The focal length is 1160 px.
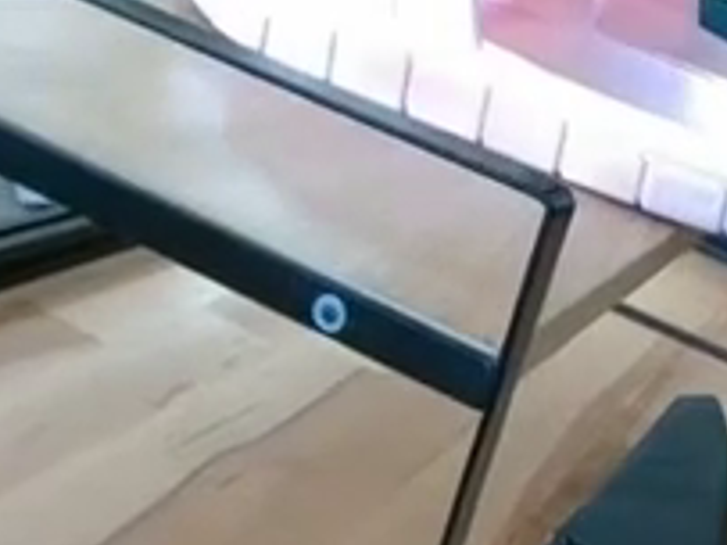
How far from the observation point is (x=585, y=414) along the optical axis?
0.49 m

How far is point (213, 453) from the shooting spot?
425 mm

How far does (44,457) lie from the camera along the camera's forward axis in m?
0.41

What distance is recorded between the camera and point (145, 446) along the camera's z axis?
42.3 centimetres

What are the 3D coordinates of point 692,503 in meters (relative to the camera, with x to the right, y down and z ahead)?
(0.022, 0.016, 0.076)

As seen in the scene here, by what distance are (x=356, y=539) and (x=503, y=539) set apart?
0.163ft

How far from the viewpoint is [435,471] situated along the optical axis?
1.431ft

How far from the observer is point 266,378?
47.4cm

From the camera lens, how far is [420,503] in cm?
41.7

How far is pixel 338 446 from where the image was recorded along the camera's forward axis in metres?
0.44

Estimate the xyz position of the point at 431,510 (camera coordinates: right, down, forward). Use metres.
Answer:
(0.026, 0.083, 0.413)

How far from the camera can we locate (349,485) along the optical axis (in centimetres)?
41.9

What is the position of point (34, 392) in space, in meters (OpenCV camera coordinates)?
(-0.110, 0.042, 0.441)
